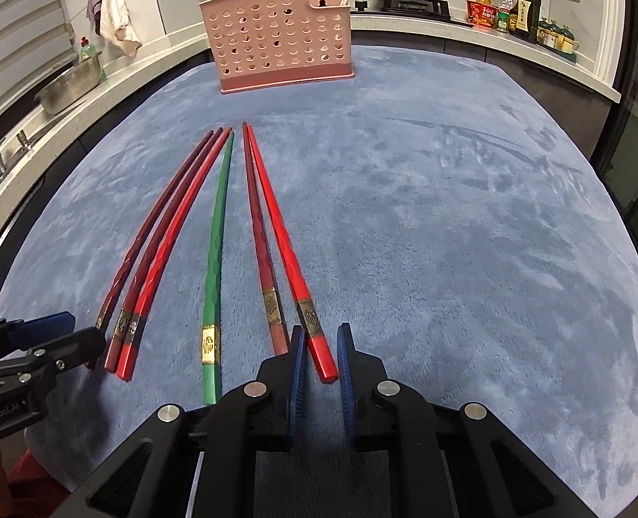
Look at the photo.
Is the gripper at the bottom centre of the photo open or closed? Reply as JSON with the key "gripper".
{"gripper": "open"}
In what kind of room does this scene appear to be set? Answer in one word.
Kitchen
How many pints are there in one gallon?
8 pints
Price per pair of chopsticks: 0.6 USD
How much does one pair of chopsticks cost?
0.6 USD
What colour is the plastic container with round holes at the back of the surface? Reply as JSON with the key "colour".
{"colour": "pink"}
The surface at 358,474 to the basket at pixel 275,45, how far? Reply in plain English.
Between the surface at 358,474 and the basket at pixel 275,45, the distance is 406 millimeters.
